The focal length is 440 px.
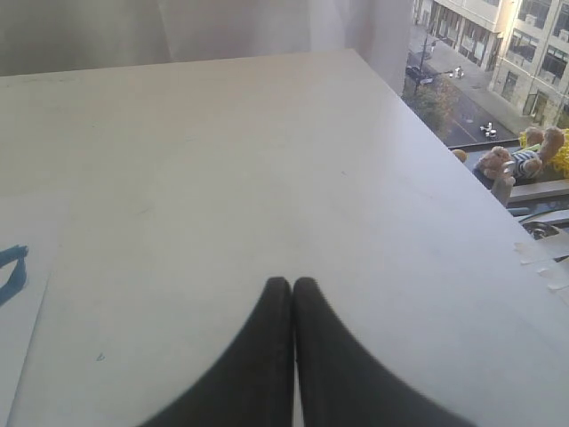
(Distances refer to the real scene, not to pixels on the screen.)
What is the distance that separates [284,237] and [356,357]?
0.964 feet

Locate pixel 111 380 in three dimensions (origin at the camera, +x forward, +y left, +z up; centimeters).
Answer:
(26.8, 10.4, -11.3)

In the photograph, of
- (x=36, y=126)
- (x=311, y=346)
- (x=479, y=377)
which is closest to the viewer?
(x=311, y=346)

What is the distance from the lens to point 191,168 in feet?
1.51

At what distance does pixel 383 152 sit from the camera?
0.48m

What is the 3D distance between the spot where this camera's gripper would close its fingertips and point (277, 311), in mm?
25

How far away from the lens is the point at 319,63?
713 millimetres

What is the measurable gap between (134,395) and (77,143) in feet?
1.09

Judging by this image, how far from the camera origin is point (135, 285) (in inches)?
12.97

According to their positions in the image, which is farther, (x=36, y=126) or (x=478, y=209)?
(x=36, y=126)

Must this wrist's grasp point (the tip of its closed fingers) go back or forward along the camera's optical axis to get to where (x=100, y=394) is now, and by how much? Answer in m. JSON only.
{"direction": "forward", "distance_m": 0.141}

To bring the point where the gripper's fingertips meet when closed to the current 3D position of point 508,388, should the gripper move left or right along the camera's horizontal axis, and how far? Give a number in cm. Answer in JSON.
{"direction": "right", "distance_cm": 13.2}

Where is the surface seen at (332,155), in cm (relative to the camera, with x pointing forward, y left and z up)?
(48.0, -5.3, 4.3)

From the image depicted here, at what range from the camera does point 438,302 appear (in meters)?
0.31

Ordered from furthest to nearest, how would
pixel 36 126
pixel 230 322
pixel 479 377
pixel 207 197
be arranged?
pixel 36 126, pixel 207 197, pixel 230 322, pixel 479 377

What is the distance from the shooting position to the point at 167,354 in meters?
0.28

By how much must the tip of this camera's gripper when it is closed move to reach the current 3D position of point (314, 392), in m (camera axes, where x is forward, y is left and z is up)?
(-0.051, -0.003, 0.003)

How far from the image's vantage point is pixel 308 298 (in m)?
0.10

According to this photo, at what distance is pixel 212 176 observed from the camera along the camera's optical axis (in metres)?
0.45

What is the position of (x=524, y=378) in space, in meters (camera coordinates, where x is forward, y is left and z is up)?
(0.266, -0.145, -0.111)

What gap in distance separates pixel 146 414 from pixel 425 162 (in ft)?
1.16

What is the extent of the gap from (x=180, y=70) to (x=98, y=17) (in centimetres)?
15.8

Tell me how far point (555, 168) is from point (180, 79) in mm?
1122

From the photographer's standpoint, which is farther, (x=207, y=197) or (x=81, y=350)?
(x=207, y=197)

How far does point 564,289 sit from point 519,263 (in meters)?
0.03

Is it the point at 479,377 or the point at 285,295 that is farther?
the point at 479,377

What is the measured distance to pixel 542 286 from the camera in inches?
12.82
